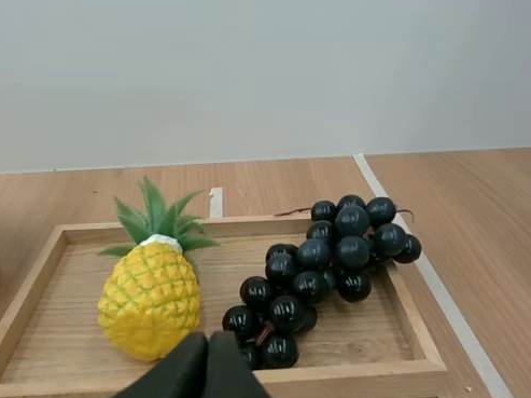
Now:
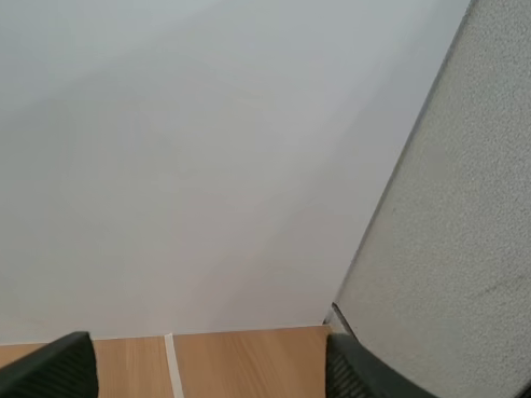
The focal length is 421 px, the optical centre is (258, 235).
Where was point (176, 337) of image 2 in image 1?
[368, 156]
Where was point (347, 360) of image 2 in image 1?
on the gripper
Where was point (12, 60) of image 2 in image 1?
out of view
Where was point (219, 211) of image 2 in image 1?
out of view
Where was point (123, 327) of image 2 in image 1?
[304, 140]
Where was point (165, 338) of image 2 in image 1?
[354, 157]
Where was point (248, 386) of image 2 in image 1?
[476, 194]
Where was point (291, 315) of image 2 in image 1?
[520, 128]
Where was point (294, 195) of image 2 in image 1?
out of view
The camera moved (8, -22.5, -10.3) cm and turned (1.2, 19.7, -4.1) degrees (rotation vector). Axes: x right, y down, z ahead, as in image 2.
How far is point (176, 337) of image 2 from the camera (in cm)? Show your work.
Match in image 1: (368, 156)
Lens distortion: small
With the camera's turn undone = (368, 156) rotated by (-1.2, -19.7, 4.1) degrees = (226, 170)
Disparity in y = 170 - 337 = -167 px
Pixels from centre = 170 - 235 = -65 px
Depth = (focal length * move down - pixels from centre * move ahead) / disparity = (421 * (-22.5) - (-65) * (-10.3)) / (-167) = (-9472.5 - 669.5) / (-167) = -10142 / (-167) = 60.7 cm
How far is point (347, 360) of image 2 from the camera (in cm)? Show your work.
Match in image 1: it moves with the camera, so can't triangulate
Depth by eye ~ 9.5 cm
